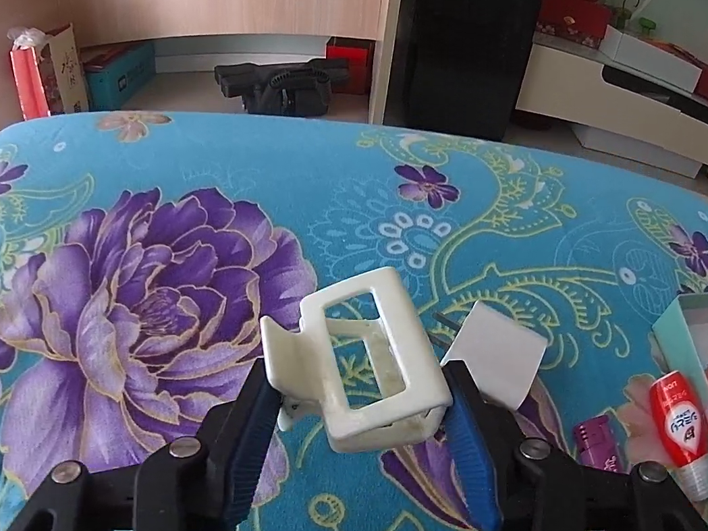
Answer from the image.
Q1. Compared with the white clip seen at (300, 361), is the teal floral cloth seen at (71, 297) further right or left in the photo?
A1. left

Q2. Considering only width, is the white clip too wide to pass between fingers opened to 20 millimetres? Answer yes or no.
A2. Yes.

Q3. Which horizontal direction must the purple lighter itself travel to be centred in the picture?
A3. left

Q4. Moving the white clip so it sits at the teal floral cloth seen at (71, 297): farther from the camera, or closer to the camera?
A4. farther

